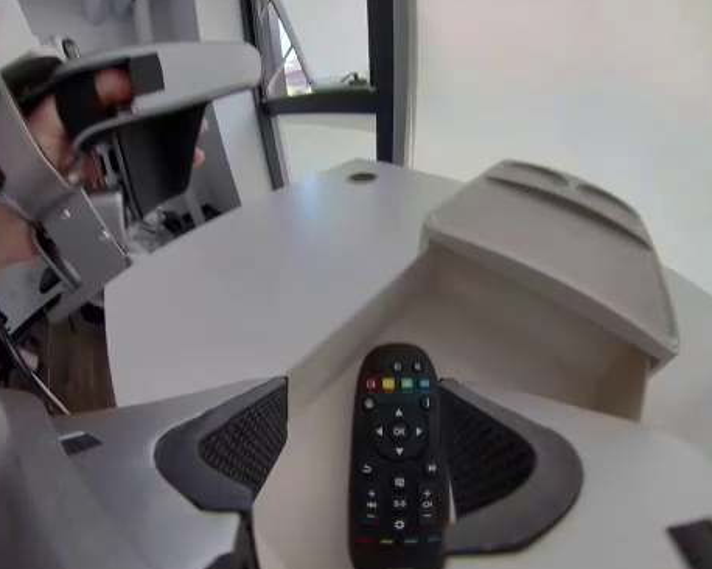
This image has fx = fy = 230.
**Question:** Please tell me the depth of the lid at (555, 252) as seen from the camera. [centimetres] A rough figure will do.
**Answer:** 12 centimeters.

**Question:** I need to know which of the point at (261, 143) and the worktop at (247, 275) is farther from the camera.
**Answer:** The point at (261, 143).

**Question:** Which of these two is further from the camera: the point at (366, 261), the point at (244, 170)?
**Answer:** The point at (244, 170).

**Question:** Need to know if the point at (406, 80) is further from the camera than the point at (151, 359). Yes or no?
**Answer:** Yes.

